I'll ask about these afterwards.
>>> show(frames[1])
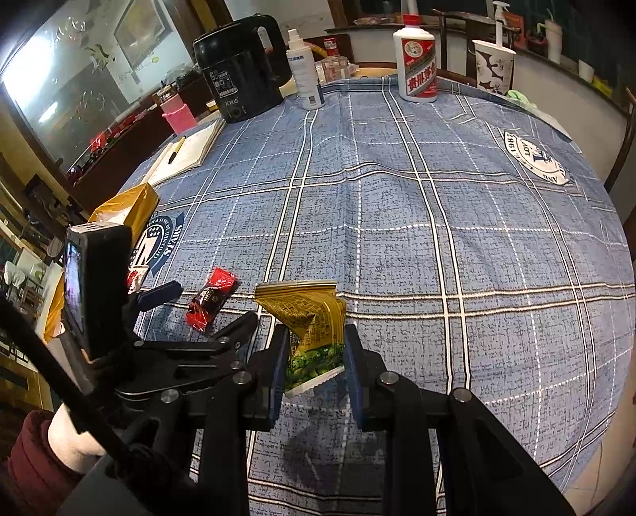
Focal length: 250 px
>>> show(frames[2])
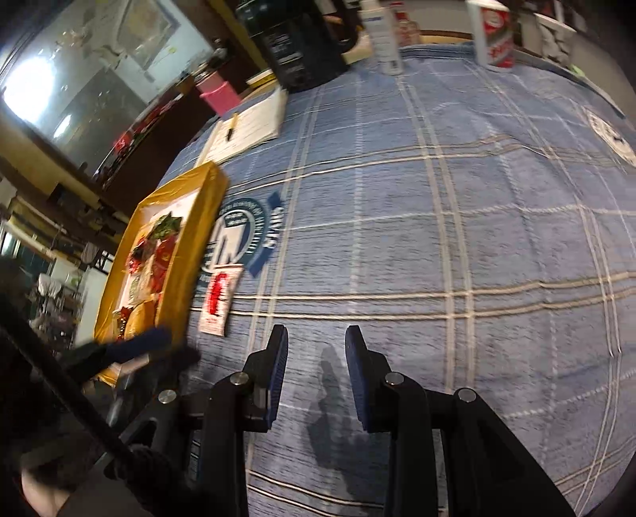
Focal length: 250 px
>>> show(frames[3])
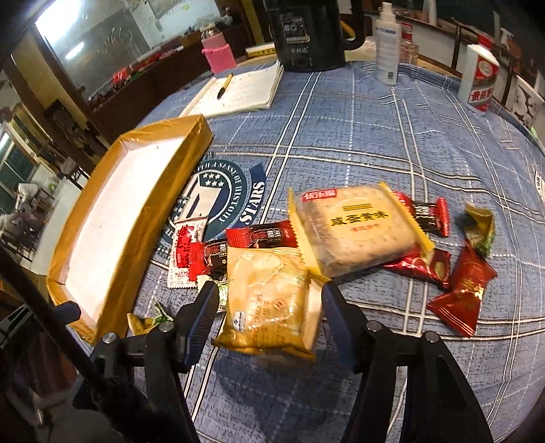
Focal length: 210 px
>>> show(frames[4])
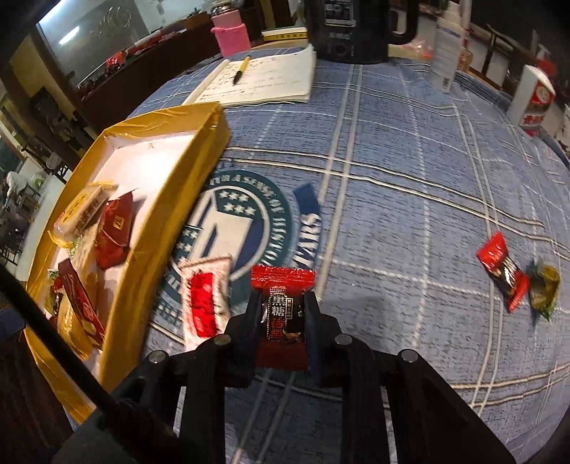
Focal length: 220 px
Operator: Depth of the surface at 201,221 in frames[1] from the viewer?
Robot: 28.6 centimetres
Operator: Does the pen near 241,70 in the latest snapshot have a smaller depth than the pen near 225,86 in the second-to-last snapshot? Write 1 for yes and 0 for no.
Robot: 1
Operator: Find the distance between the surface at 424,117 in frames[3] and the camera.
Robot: 20.5 centimetres
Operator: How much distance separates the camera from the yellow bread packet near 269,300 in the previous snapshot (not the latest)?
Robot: 11.8 centimetres
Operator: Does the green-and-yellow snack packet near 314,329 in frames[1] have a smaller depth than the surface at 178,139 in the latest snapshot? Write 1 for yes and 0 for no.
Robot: 1
